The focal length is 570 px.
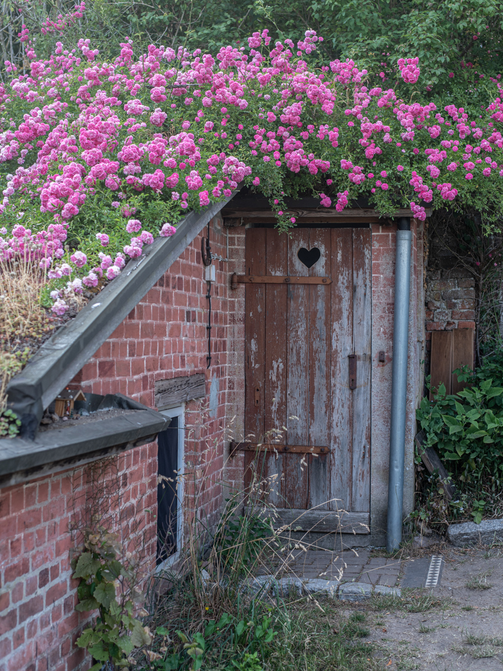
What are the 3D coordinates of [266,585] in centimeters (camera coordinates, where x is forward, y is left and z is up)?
(364, -9, -159)

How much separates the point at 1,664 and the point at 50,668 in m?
0.38

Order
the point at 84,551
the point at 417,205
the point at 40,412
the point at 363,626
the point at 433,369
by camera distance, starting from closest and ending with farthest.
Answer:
the point at 40,412
the point at 84,551
the point at 363,626
the point at 417,205
the point at 433,369

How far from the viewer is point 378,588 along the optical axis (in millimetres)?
4215

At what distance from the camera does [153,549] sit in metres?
3.68

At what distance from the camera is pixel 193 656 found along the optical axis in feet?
9.23

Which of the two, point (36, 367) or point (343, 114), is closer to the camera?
point (36, 367)

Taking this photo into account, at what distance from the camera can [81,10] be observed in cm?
673

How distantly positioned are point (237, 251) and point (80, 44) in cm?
244

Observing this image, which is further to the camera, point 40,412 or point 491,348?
point 491,348

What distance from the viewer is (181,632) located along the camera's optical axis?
3.13 metres

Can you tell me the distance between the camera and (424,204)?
501 cm

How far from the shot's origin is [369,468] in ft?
16.9

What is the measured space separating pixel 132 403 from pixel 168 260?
1.01 metres

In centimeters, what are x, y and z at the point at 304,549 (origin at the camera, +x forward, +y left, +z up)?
(317, -30, -118)

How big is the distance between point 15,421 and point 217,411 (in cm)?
316

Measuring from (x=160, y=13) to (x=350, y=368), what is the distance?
539cm

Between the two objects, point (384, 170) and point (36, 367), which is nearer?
point (36, 367)

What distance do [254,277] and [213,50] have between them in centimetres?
330

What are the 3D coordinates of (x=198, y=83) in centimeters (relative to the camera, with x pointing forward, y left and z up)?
(478, 44, 210)

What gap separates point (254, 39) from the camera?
5.33 metres

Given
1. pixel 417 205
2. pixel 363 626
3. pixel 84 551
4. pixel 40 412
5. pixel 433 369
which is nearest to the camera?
pixel 40 412

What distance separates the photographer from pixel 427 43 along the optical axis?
19.0ft
